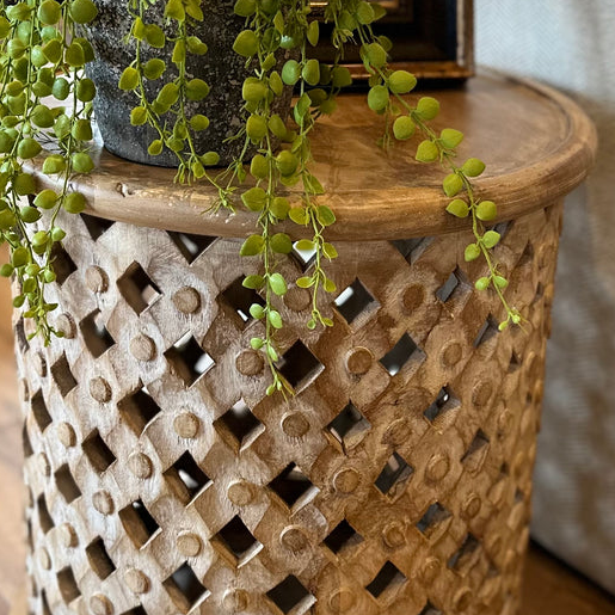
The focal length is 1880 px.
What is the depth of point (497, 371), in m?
1.14
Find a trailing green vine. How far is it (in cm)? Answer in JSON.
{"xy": [160, 74], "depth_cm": 102.7}
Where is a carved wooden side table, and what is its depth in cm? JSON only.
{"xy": [291, 515], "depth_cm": 110.5}
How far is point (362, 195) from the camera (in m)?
1.04
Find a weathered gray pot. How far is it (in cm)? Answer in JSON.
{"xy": [200, 67], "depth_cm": 105.3}
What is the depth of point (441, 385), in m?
1.11
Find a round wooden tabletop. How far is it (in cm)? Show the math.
Position in the image: (389, 178)
Edges: (92, 209), (592, 136)
Size in the image = √((592 - 92)² + (209 - 136)²) = 505 px
Physical size ≈ 29.4 cm
Distance from the camera = focal length · physical size / size in the image = 1880 · 29.4 / 505 = 109.4 cm
